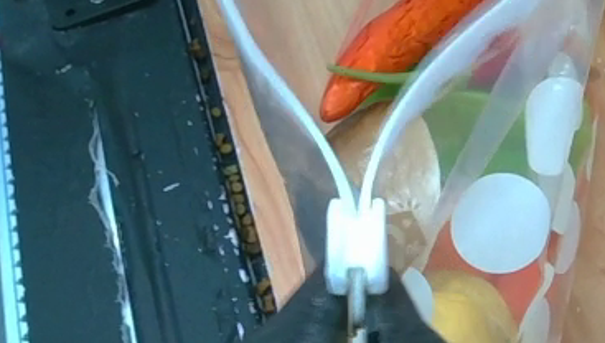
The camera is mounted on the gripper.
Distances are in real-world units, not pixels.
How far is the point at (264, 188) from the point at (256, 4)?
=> 133 millimetres
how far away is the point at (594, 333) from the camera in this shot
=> 313 millimetres
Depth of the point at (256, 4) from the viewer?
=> 458 millimetres
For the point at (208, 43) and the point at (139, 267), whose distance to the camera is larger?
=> the point at (208, 43)
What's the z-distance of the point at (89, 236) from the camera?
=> 400 millimetres
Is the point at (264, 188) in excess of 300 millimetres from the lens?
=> yes
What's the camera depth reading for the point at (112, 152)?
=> 425 millimetres
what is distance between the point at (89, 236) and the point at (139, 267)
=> 37 millimetres
